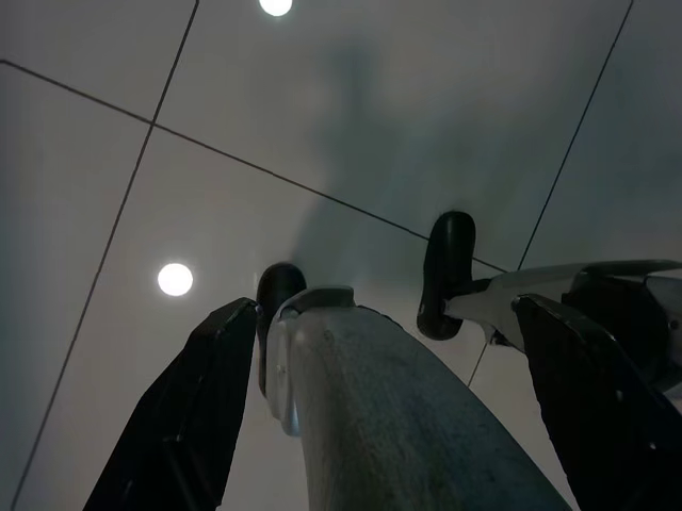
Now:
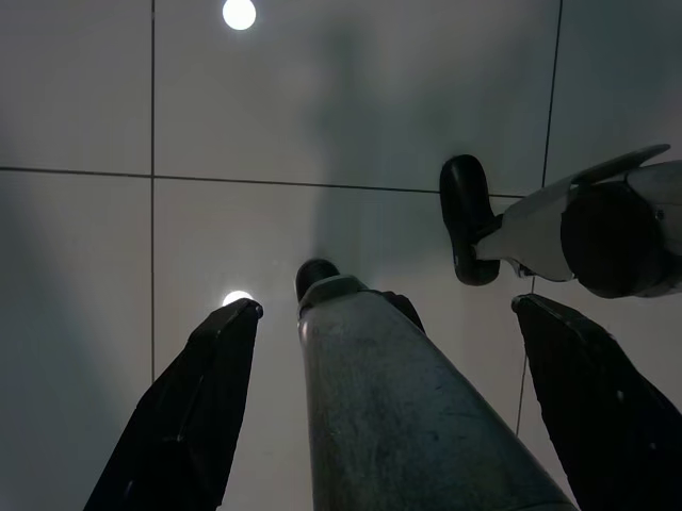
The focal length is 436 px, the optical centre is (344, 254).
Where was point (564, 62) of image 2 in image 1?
[574, 160]
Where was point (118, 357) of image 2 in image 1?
[46, 297]
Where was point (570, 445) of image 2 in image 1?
on the gripper
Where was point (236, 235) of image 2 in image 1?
[216, 213]
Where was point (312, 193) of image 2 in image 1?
[307, 198]
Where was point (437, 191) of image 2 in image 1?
[427, 237]
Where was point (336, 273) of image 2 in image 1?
[303, 284]
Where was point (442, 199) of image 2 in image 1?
[429, 247]
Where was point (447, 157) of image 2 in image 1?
[445, 208]
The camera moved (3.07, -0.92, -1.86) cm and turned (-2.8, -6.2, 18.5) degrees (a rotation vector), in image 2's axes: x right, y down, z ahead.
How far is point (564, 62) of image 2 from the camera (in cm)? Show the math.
Same point in image 1: (574, 160)
Lens distortion: small
Without the rotation = (574, 160) rotated by (2.8, 6.2, -18.5) degrees = (592, 49)
Disparity in x = 592 - 564 = 28 px
Pixels from centre = 592 - 344 = 248 px
Depth = (focal length * move right - pixels from centre * move ahead) / disparity = (436 * 3.07 - 248 * (-1.86)) / 28 = (1338.52 - (-461.28)) / 28 = 1799.8 / 28 = 64.3 cm
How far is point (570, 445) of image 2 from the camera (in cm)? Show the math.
Same point in image 1: it moves with the camera, so can't triangulate
Depth: about 8.4 cm
